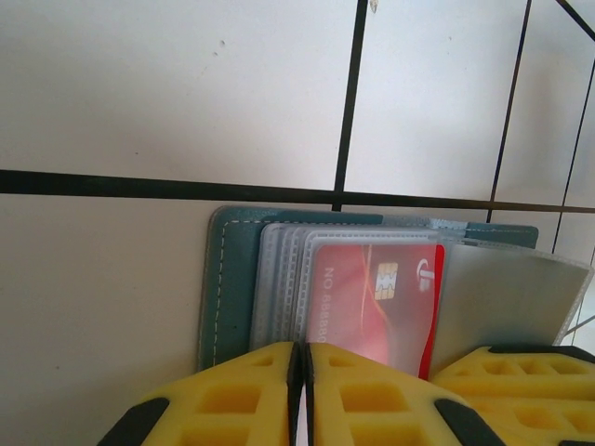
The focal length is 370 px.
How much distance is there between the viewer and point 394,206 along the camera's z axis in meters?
0.125

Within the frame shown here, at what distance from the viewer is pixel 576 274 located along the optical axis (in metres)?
0.145

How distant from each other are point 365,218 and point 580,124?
0.639 ft

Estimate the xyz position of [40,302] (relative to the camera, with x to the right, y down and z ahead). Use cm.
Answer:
(-4.7, 1.4, 6.7)

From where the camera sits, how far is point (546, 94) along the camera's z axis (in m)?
0.184

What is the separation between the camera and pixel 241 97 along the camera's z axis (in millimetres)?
83

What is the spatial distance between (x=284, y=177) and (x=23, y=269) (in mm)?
58

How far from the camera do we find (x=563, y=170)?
0.220m

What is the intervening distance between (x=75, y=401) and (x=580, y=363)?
0.517 ft

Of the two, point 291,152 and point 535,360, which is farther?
point 535,360

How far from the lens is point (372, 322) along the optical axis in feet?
0.348

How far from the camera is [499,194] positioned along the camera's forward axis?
173 mm

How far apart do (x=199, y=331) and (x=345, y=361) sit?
0.116ft

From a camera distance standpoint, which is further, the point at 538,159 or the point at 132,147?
the point at 538,159

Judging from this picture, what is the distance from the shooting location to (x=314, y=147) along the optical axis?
99 mm

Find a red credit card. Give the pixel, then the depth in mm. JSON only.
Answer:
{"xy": [376, 295], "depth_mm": 105}

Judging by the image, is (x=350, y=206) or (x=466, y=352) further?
(x=466, y=352)

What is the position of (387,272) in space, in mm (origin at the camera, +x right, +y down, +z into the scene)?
(27, 14, 107)
